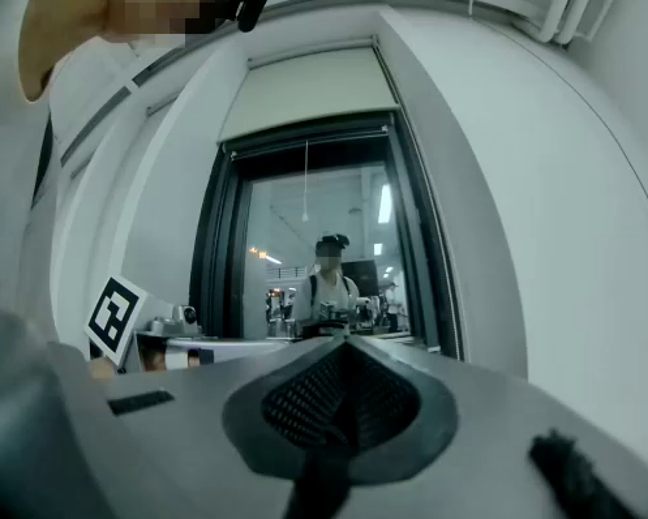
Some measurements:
Okay, pixel x=449, y=305 versus the roller blind: which one's closer to the camera? If something is missing from the image, reply missing.
Answer: pixel x=449, y=305
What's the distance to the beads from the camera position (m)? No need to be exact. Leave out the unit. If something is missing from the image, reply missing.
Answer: missing
